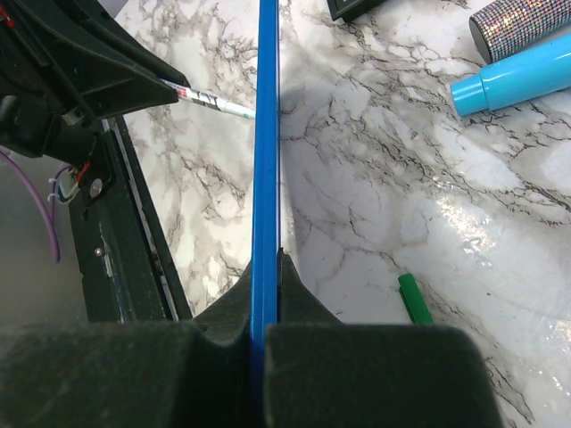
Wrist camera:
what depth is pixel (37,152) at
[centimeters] ~47.2 centimeters
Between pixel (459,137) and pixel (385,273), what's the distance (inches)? ~4.6 inches
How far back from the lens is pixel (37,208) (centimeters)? ~61.1 centimeters
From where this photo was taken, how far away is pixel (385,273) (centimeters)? ~26.8 centimeters
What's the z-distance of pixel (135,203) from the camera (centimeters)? ~46.4 centimeters
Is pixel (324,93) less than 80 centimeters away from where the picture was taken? Yes
